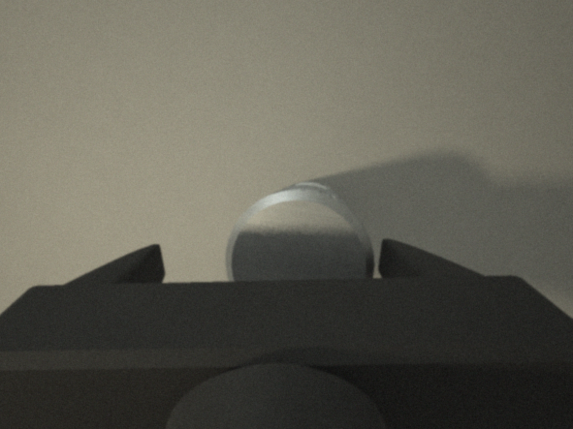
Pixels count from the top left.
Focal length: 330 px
So is the can left of the fingers, or right of them?
a: right
b: left
Answer:
a
How far do I shift left or right to line up with the spot at column 0, row 116?
a: left: 23.6 cm
b: right: 23.6 cm
Answer:
a
Up or down in my own frame, to aim at the can?
a: up
b: down
Answer:
a
How far is the spot at column 336, row 65 from the tool's pointing line, up or down, in the wrist camera image?
a: up: 8.4 cm
b: down: 8.4 cm
Answer:
a
how far do the fingers have to go forward to get to the spot at column 0, row 116
a: 16.8 cm
b: 8.0 cm
c: 75.0 cm
d: 35.5 cm
Answer:
a
Ignoring left-right and up-down, how far ahead of the fingers along the approach axis is the spot at column 336, row 65?
a: 24.7 cm
b: 13.1 cm
Answer:
b
